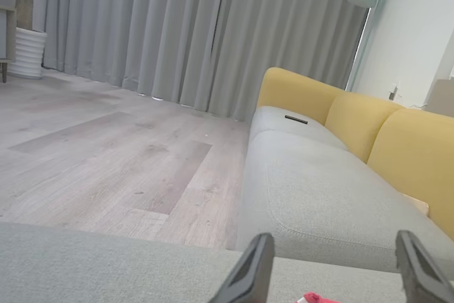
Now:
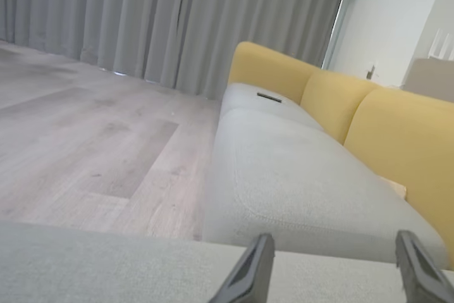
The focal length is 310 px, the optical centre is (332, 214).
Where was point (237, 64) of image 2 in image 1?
[265, 89]
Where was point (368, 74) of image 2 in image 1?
[390, 96]
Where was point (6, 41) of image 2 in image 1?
[57, 70]
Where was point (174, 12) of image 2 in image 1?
[208, 41]
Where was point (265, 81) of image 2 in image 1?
[292, 104]
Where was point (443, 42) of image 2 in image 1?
out of view
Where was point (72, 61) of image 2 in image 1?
[115, 87]
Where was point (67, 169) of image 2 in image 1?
[113, 187]
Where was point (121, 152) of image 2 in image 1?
[160, 172]
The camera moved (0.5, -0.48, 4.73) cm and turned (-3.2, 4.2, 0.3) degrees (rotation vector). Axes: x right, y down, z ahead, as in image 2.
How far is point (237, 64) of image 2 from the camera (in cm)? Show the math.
Match in image 1: (265, 89)
Lens distortion: small
Corrected for the turn = (265, 89) rotated by (3.2, -4.2, -0.3) degrees = (238, 66)
Shift in y = 66 - 64 = 2 px, too small to triangulate
Depth ~ 256.5 cm
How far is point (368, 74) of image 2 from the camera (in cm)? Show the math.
Match in image 1: (390, 96)
Lens distortion: small
Corrected for the turn = (390, 96) rotated by (3.2, -4.2, -0.3) degrees = (367, 77)
Shift in y = 77 - 74 = 3 px, too small to triangulate
Depth ~ 231.1 cm
